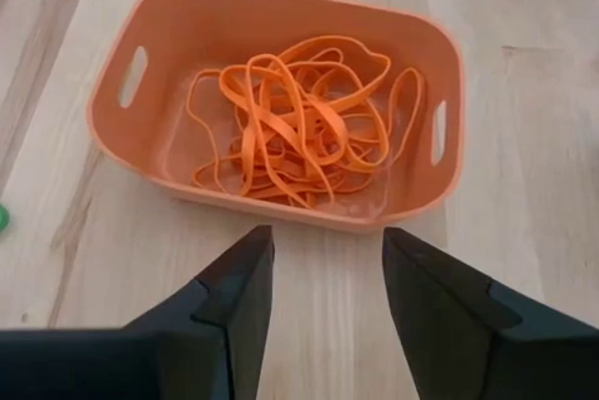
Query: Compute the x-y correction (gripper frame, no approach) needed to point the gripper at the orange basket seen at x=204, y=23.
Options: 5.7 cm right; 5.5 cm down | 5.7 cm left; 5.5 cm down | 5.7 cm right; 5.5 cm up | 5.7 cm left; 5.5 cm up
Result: 5.7 cm left; 5.5 cm up
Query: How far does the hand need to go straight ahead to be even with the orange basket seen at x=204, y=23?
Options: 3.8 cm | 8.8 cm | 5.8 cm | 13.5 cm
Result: 13.5 cm
